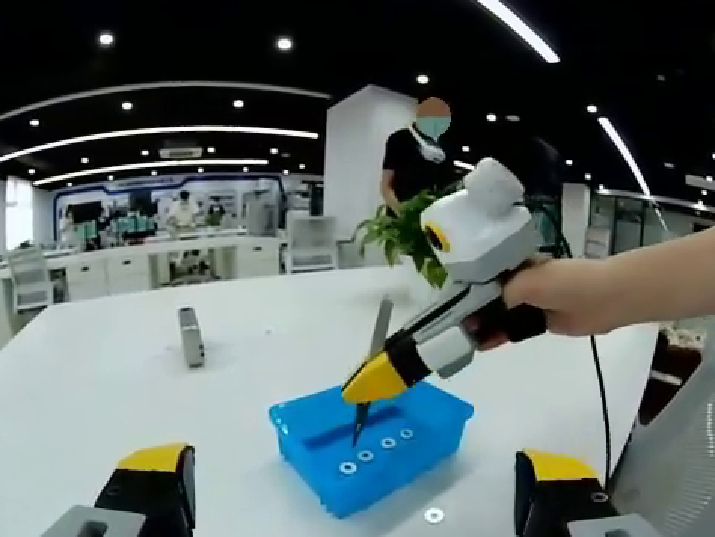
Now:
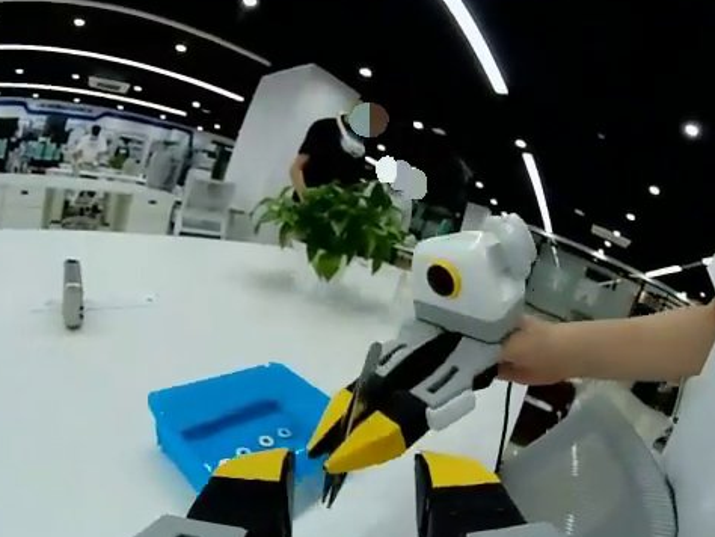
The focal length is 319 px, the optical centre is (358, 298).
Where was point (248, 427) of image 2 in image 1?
[370, 432]
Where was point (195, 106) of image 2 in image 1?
[273, 153]
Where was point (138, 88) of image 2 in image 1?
[211, 149]
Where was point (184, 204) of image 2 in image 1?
[290, 245]
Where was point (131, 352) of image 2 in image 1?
[254, 379]
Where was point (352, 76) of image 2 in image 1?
[410, 86]
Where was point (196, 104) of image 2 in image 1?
[274, 151]
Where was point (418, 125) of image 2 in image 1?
[492, 118]
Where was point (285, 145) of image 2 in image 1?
[369, 168]
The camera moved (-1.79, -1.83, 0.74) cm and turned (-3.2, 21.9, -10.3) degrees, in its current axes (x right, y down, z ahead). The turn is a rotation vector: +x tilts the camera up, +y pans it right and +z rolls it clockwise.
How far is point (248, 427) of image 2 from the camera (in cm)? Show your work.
Same point in image 1: (370, 432)
Lens distortion: too large to triangulate
Estimated depth: about 30.1 cm
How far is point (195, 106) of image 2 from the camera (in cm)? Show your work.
Same point in image 1: (273, 153)
Lens distortion: too large to triangulate
Estimated depth: about 390.8 cm
